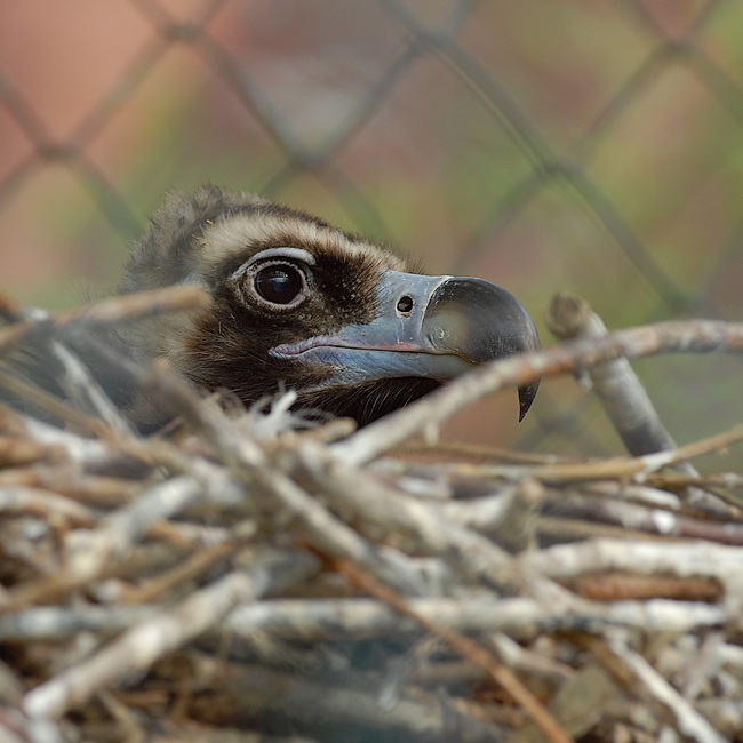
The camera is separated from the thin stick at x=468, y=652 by 23.6 inches.
